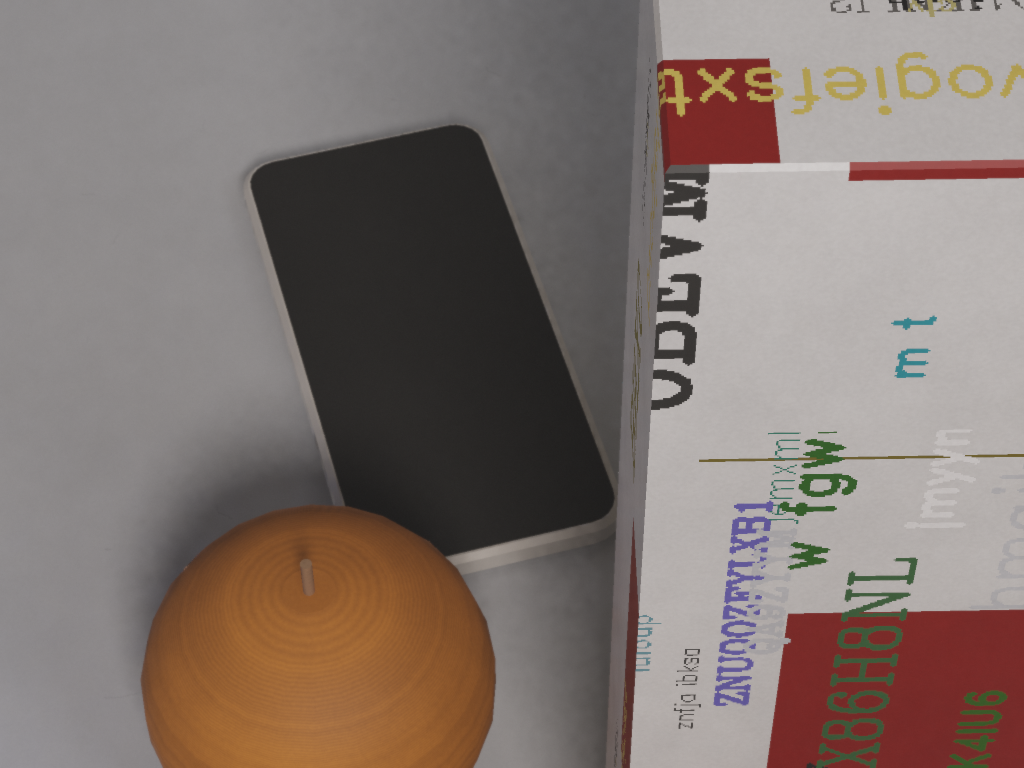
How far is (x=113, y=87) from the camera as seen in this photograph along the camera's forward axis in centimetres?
76.0

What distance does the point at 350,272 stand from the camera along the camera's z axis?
27.80 inches

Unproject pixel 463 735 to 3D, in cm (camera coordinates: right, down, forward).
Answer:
(-1.0, 7.6, 57.6)

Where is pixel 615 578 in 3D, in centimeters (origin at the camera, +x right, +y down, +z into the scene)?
(2.1, 3.9, 54.3)

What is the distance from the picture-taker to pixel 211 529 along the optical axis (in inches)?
26.20

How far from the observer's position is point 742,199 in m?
0.371

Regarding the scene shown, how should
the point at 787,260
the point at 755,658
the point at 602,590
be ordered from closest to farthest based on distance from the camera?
the point at 787,260 → the point at 755,658 → the point at 602,590

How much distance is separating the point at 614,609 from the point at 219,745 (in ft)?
0.292

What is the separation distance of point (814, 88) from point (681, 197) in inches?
0.99

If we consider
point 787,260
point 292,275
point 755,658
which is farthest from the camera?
point 292,275

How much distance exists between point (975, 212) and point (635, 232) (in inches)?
3.29

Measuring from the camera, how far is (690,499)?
427 millimetres

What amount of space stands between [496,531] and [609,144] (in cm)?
14.0

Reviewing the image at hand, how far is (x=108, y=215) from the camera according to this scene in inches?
28.74

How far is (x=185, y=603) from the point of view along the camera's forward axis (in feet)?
1.892

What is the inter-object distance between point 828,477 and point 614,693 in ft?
0.476

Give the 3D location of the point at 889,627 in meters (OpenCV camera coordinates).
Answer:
(0.065, 0.042, 0.458)

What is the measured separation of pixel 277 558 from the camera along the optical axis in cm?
57.4

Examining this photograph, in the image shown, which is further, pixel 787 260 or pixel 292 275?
pixel 292 275

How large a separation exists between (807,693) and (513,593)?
186 mm

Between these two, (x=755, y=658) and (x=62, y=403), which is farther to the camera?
(x=62, y=403)

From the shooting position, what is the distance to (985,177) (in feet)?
1.208
